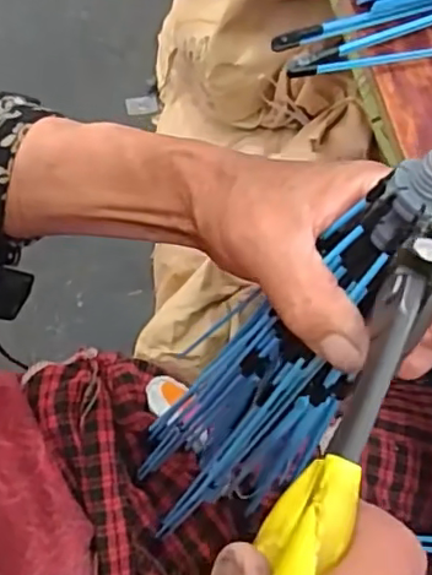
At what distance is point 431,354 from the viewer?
0.859 feet

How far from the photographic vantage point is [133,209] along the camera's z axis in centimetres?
32.8

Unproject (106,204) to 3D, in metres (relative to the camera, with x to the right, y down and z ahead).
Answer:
(-0.051, -0.040, 0.333)

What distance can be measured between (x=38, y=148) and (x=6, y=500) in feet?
0.716

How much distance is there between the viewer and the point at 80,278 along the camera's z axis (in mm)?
1236

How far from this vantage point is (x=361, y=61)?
42.4cm

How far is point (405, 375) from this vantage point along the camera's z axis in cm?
26.4

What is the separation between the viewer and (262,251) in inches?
9.67

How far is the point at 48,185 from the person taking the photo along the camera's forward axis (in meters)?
0.342

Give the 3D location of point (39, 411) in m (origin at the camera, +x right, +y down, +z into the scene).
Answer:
(-0.117, 0.083, 0.474)

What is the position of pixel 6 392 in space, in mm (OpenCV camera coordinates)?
(-139, 71, 477)

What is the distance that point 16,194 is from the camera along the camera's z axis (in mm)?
351

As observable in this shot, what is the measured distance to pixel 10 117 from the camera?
35.1 centimetres
